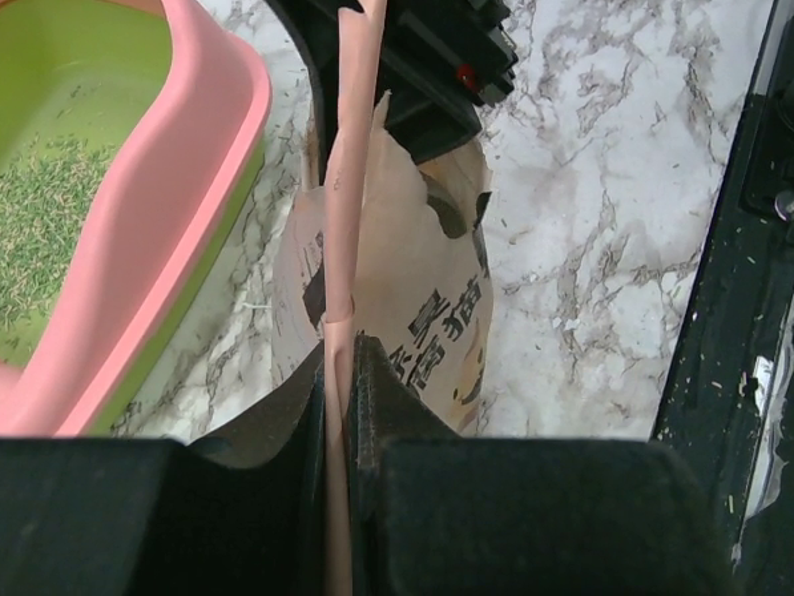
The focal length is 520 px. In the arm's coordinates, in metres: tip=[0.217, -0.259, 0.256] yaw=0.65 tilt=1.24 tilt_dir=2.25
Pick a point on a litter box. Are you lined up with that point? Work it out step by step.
Litter box: at (107, 111)
Where the gripper would land if lowered straight down: (348, 348)
Error right in the image ≈ -0.260 m
Error up in the image ≈ 0.289 m
Image right, in the arm's axes = (cos(yaw), sin(yaw)) = (cos(0.65), sin(0.65)) = (0.796, 0.605)
Image up, in the arm's axes = (-sin(yaw), cos(yaw)) = (-0.605, 0.796)
Move = error right × image right + error up × image up = -0.260 × (0.796, 0.605) + 0.289 × (-0.605, 0.796) = (-0.382, 0.073) m
Target = tip + move = (0.217, -0.259) + (-0.382, 0.073) = (-0.165, -0.186) m
Length of the move = √((-0.382)² + 0.073²) = 0.389 m
Lined up (within 0.02 m)? 0.389 ≥ 0.02, so no
